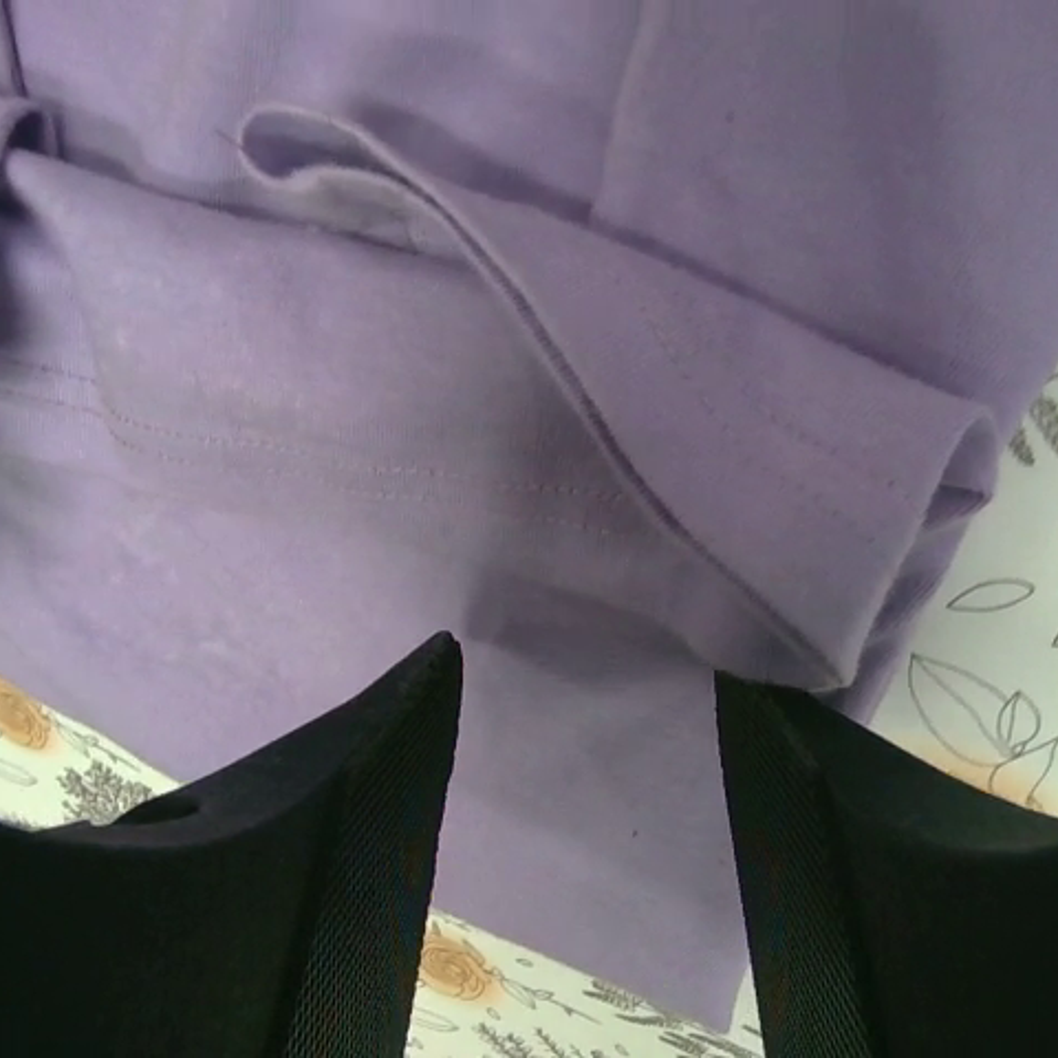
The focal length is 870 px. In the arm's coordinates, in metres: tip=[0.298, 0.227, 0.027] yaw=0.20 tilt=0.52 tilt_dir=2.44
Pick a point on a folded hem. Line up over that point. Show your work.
Folded hem: at (770, 508)
Spot straight below the gripper: (594, 636)
Gap right in the image ~ 0.031 m
Gap up in the image ~ 0.040 m
Image right, in the arm's axes = (cos(yaw), sin(yaw)) = (cos(0.20), sin(0.20)) = (0.980, 0.199)
Image up, in the arm's axes = (-sin(yaw), cos(yaw)) = (-0.199, 0.980)
Move = gap right * image right + gap up * image up = 0.031 * (0.980, 0.199) + 0.040 * (-0.199, 0.980) = (0.022, 0.045) m
Goal = tip + move = (0.298, 0.227) + (0.022, 0.045) = (0.320, 0.272) m
Length of the move = sqrt(0.022**2 + 0.045**2) = 0.050 m
Already lined up (within 0.02 m)? 0.050 >= 0.02, so no
